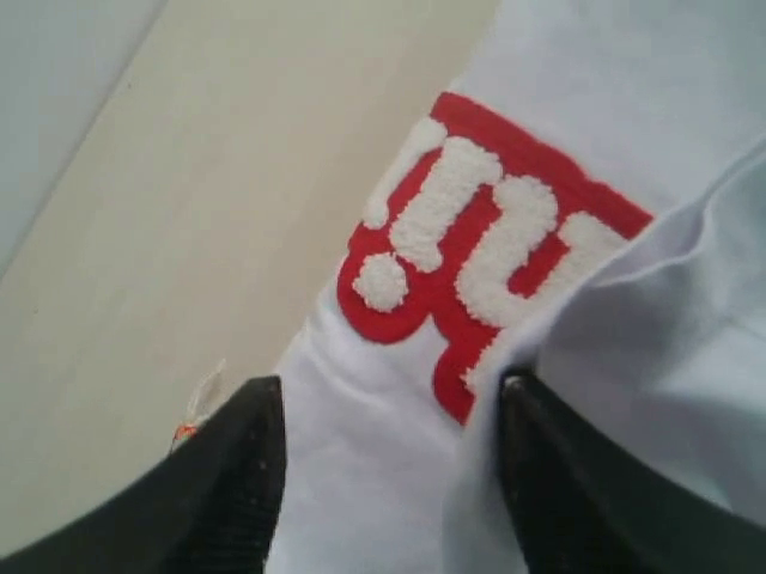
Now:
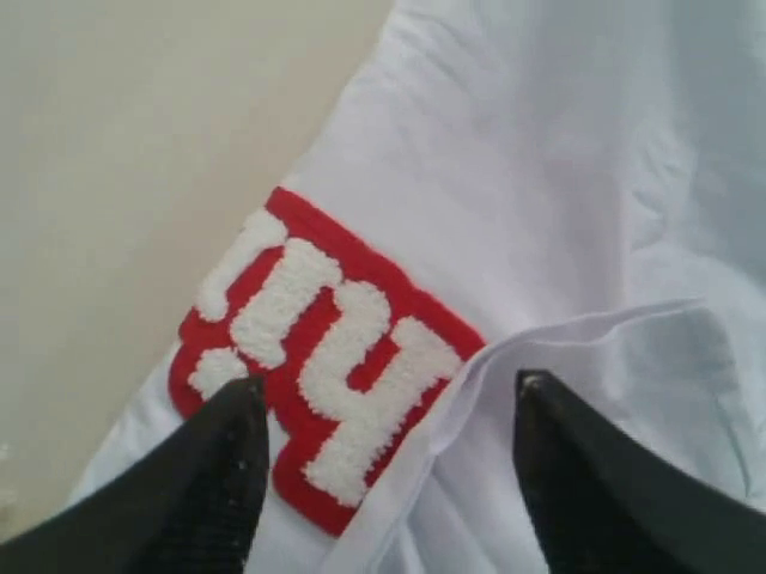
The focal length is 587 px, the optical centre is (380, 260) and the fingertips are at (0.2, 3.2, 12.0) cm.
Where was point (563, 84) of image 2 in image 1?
out of view
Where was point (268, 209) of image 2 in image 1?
[432, 115]
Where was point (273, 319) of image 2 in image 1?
[429, 222]
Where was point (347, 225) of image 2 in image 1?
[511, 117]
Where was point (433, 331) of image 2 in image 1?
[609, 227]
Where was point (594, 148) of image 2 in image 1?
out of view
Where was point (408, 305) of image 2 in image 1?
[579, 199]
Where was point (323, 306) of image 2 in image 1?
[482, 205]
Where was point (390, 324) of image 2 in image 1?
[557, 221]
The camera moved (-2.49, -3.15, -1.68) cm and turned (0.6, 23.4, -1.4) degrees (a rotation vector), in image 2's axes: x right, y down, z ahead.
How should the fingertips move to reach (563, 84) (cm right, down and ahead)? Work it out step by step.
In image 1: out of view, so can't triangulate
Estimated depth: about 23.5 cm
Right of the camera = (x - centre x) * depth / focal length = (563 - 380) * 23.5 / 587 = 7.3 cm
Down from the camera = (y - centre y) * depth / focal length = (84 - 260) * 23.5 / 587 = -7.0 cm
Offset = (right, down, depth) - fingertips = (7.3, -7.0, 23.5) - (0.2, 3.2, 12.0) = (7.1, -10.2, 11.5) cm
Between the fingers? no
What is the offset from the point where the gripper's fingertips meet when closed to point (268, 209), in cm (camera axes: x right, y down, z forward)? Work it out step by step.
In image 1: (432, 115)
Lens distortion: small
Without the rotation = (432, 115) rotated by (-0.6, -23.4, 1.4) degrees = (189, 113)
Shift in y = 113 - 209 = -96 px
Pixels from centre = 113 - 260 = -147 px
Depth = (focal length * move down - pixels from centre * move ahead) / shift = (587 * (-3.15) - (-147) * (-1.68)) / (-96) = (-1849.05 - 246.96) / (-96) = -2096.01 / (-96) = 21.8 cm
Right of the camera = (x - centre x) * depth / focal length = (268 - 380) * 21.8 / 587 = -4.2 cm
Down from the camera = (y - centre y) * depth / focal length = (209 - 260) * 21.8 / 587 = -1.9 cm
Offset = (right, down, depth) - fingertips = (-4.2, -1.9, 21.8) - (0.2, 3.2, 12.0) = (-4.4, -5.1, 9.8) cm
Between the fingers? no
